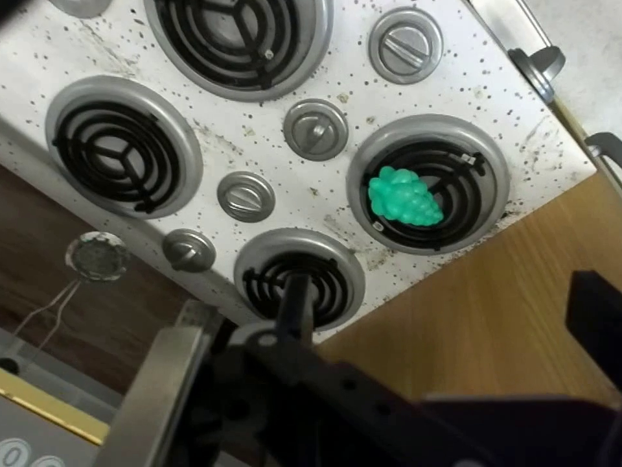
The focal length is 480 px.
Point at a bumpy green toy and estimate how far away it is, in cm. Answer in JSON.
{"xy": [404, 196], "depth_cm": 34.3}
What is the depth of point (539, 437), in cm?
8.6
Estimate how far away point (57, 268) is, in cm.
42.1
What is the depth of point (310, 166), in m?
0.40
